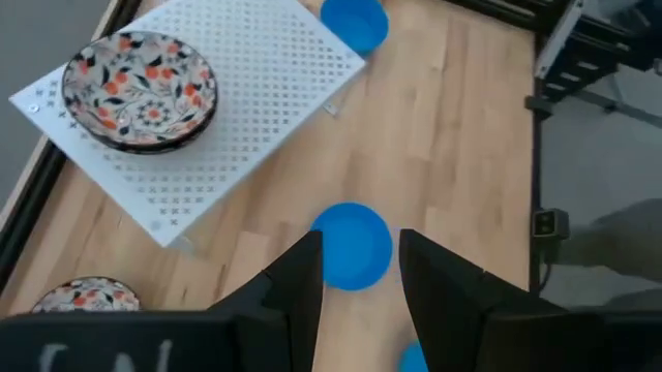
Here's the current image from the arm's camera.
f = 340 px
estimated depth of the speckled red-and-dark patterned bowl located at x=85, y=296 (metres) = 0.39
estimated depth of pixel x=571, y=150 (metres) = 0.73
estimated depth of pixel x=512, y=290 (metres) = 0.07
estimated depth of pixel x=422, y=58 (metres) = 0.62
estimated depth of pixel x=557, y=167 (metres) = 0.69
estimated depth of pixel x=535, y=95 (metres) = 0.66
